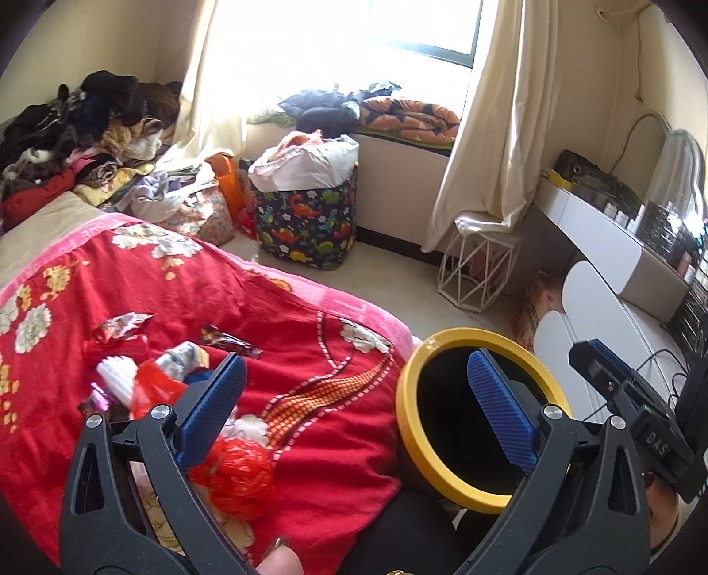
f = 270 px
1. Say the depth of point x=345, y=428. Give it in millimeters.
Maybe 255 millimeters.
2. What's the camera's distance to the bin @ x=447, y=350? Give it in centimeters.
Its depth is about 36.3 centimeters.
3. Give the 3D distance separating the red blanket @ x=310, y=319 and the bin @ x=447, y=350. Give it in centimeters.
~19.7 centimeters
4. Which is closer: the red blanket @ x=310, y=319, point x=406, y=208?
That would be the red blanket @ x=310, y=319.
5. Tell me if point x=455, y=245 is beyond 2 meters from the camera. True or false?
False
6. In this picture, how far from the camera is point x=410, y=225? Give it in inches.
Roughly 60.0 inches from the viewpoint.
